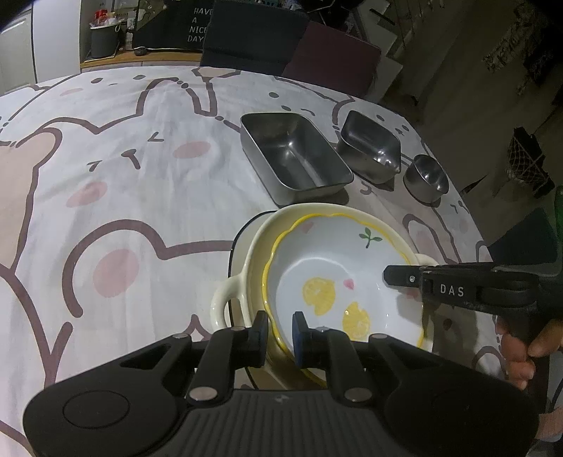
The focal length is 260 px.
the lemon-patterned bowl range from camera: 0.233 m
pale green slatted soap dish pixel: not in view
